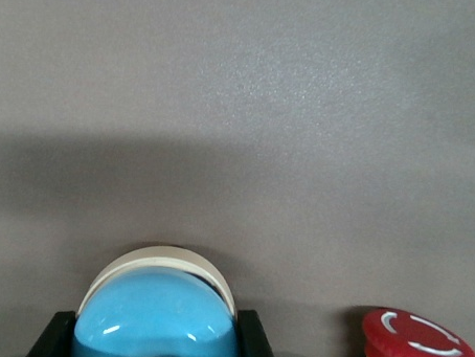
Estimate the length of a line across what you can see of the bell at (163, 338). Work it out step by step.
Real size ≈ 5.2 cm
Edge pixels: (73, 338), (236, 338)
Size in the image = 236 − 73 = 163 px
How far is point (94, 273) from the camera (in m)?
0.165
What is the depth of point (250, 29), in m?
0.152
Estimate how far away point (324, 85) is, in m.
0.153
